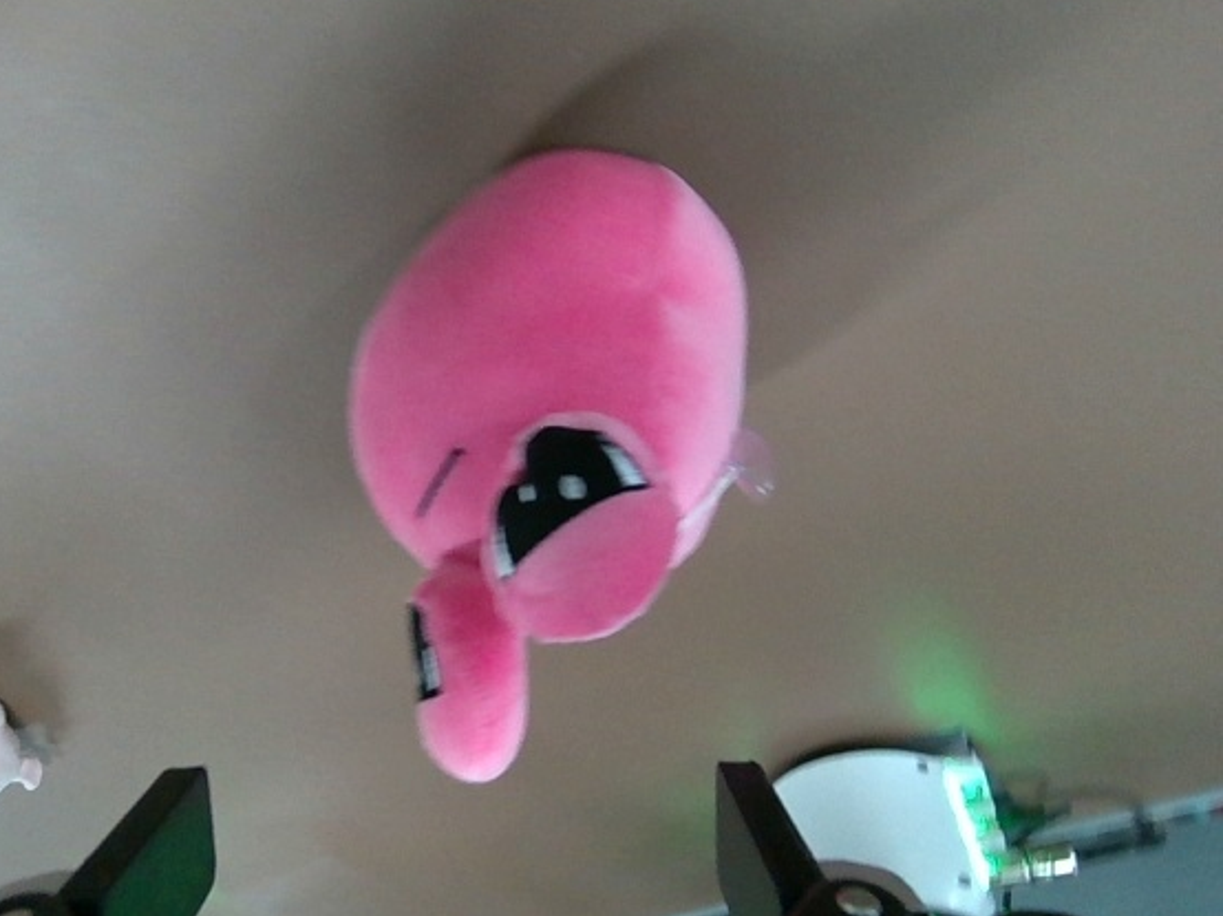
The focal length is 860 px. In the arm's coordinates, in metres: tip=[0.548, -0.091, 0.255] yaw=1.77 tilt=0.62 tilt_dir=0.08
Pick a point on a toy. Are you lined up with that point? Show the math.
Toy: pixel (552, 416)
Where the gripper would land if lowered straight down: (513, 391)
Error right in the picture ≈ 0.013 m
Error up in the picture ≈ 0.002 m
Picture right, in the arm's axes = (cos(yaw), sin(yaw)) = (cos(1.77), sin(1.77)) = (-0.198, 0.980)
Picture up, in the arm's axes = (-sin(yaw), cos(yaw)) = (-0.980, -0.198)
Move = error right · picture right + error up · picture up = 0.013 · (-0.198, 0.980) + 0.002 · (-0.980, -0.198) = (-0.005, 0.012) m
Goal = tip + move = (0.548, -0.091) + (-0.005, 0.012) = (0.543, -0.079) m
Distance to move = √((-0.005)² + 0.012²) = 0.013 m
Lined up (within 0.02 m)? 0.013 < 0.02, so yes
